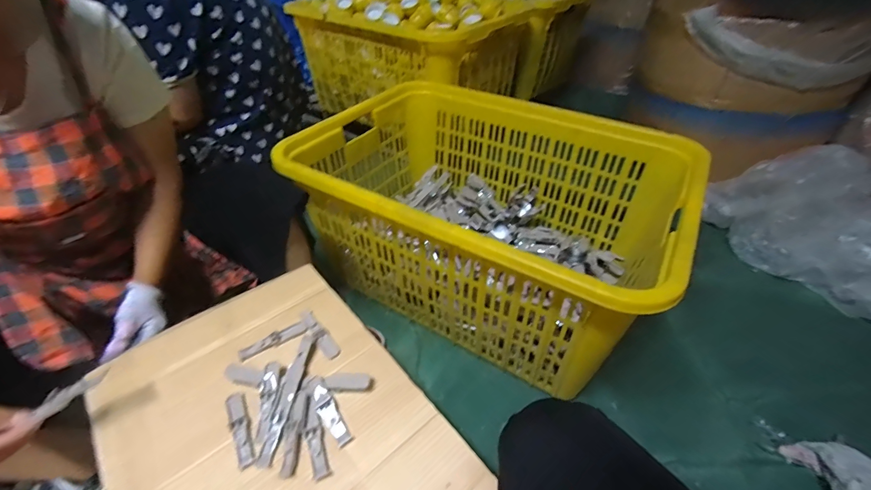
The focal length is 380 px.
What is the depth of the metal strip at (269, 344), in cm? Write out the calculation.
Opposite edges: (238, 355), (305, 324)
Physical size ≈ 11.0 cm
Apparent size = √((305 − 238)² + (355 − 324)²) = 74 px
Depth = focal length × physical size ÷ apparent size = 380 × 11.0 ÷ 74 = 56.5 cm
